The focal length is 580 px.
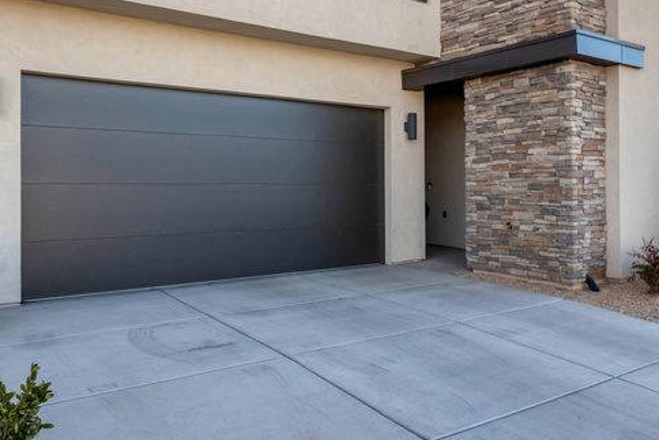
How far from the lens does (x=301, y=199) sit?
32.1ft

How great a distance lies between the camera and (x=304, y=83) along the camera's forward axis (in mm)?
9567

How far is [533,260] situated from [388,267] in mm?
2669

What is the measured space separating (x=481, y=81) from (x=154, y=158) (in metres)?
5.25

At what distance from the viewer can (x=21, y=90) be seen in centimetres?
771

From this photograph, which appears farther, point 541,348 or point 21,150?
point 21,150

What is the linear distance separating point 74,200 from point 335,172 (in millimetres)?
4025

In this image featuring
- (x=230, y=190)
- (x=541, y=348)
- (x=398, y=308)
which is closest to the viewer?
(x=541, y=348)

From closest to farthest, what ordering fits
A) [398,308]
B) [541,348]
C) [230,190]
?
1. [541,348]
2. [398,308]
3. [230,190]

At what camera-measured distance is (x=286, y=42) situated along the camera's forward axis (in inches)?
364

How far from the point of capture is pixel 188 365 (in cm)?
516

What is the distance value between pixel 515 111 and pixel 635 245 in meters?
2.74

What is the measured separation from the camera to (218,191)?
358 inches

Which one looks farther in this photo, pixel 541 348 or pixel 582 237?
pixel 582 237

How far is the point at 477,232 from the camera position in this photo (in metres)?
9.57

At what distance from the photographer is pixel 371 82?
10146mm

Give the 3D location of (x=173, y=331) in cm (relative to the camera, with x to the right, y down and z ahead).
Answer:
(-156, 114, 626)

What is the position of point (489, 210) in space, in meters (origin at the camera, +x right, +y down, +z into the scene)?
(2.67, -0.17, 9.35)

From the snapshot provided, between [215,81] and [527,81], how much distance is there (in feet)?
15.4

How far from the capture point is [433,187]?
42.8 feet

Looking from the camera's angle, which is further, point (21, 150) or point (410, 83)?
point (410, 83)

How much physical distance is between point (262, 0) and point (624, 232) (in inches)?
248

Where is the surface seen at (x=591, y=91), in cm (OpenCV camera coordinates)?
(384, -186, 805)
